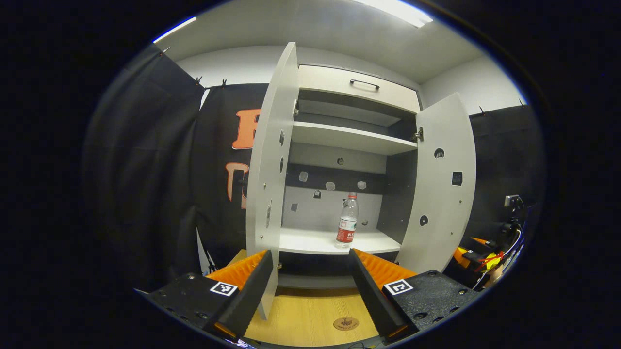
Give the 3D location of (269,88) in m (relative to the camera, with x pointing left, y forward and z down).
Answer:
(0.066, 0.205, -0.162)

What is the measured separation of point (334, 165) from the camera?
0.759 metres

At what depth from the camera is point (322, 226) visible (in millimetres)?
741

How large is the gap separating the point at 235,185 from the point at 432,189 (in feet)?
3.219

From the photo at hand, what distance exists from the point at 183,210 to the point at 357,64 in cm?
186.6

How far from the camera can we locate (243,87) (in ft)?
2.993

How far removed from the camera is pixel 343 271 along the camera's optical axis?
0.564 metres

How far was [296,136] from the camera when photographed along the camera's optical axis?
63.1 centimetres

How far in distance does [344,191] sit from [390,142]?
356 mm

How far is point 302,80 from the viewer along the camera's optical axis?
1.510 ft

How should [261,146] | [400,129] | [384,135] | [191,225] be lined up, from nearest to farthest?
[261,146], [384,135], [400,129], [191,225]

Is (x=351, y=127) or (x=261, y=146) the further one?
(x=351, y=127)

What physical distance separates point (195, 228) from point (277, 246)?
70.4cm

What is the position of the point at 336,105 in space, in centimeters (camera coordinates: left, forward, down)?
(-11.4, 58.4, -34.3)

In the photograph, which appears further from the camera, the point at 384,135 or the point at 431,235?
the point at 384,135

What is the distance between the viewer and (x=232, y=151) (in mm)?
874

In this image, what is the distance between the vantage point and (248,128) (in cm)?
89.1

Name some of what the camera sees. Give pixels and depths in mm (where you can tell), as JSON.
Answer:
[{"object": "dark handle", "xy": [364, 84], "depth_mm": 464}, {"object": "clear water bottle", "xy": [347, 222]}]
